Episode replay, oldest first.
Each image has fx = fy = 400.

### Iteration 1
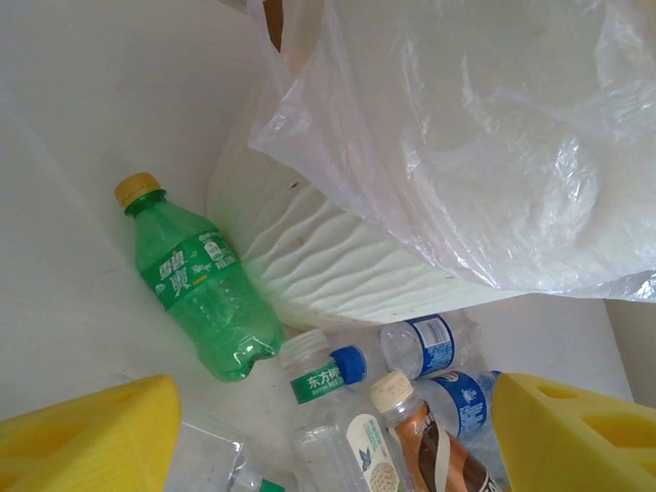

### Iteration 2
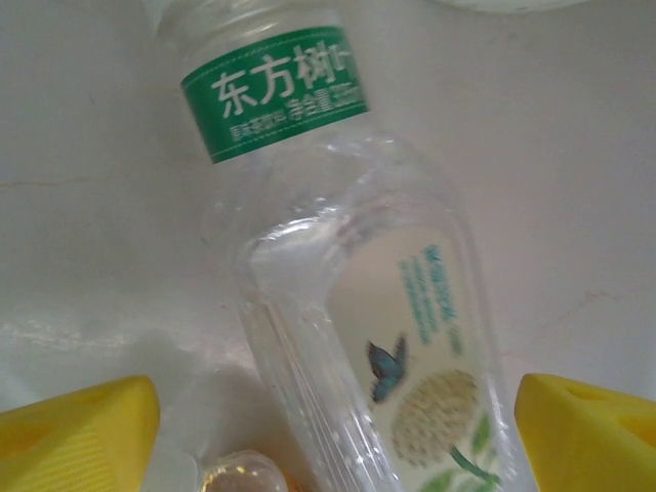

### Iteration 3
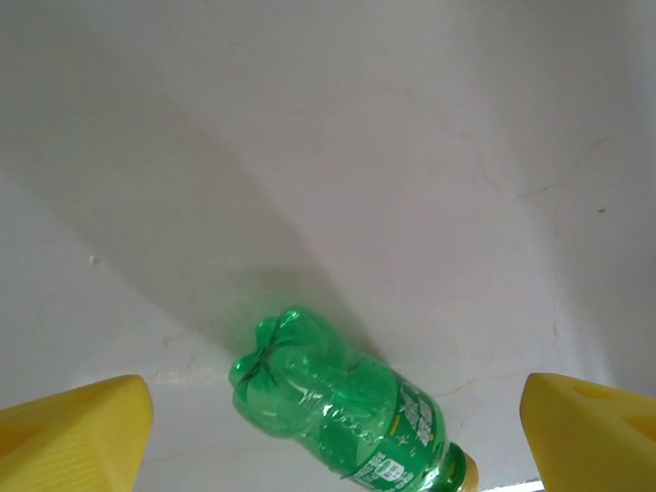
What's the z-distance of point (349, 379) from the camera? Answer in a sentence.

I'd estimate 194 millimeters.

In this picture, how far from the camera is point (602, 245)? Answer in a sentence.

The depth is 310 millimeters.

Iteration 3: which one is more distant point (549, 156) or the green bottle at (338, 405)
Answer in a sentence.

Point (549, 156) is the more distant one.

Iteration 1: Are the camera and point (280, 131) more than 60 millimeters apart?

yes

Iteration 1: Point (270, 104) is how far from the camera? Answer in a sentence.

The camera is 149 millimeters from point (270, 104).

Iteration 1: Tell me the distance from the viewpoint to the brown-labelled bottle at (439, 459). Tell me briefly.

Roughly 276 millimeters from the viewpoint.

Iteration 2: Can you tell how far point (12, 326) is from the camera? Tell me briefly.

About 112 millimeters from the camera.

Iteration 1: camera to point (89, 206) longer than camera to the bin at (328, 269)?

yes

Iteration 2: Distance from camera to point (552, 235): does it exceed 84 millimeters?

yes

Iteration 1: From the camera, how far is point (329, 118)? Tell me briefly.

Somewhere near 141 millimeters.

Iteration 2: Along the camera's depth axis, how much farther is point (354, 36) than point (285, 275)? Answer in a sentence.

Point (354, 36) is farther by 43 millimeters.

